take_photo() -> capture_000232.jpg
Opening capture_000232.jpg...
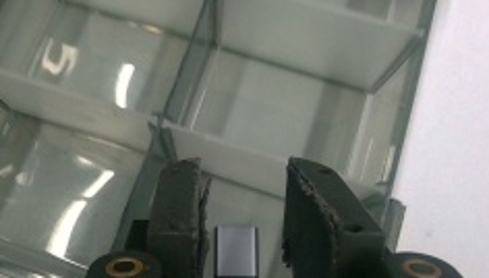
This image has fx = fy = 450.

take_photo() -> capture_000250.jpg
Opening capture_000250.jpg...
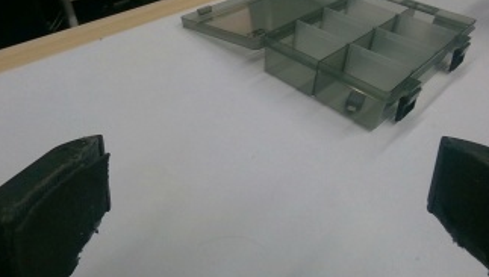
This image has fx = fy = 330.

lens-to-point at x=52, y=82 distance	32.9 cm
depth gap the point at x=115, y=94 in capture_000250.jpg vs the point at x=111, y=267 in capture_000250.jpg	11.8 cm
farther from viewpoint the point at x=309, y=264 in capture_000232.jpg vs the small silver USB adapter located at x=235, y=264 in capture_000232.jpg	The small silver USB adapter located at x=235, y=264 in capture_000232.jpg
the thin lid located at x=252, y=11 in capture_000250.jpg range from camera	43.6 cm
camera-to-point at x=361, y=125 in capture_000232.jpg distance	17.2 cm
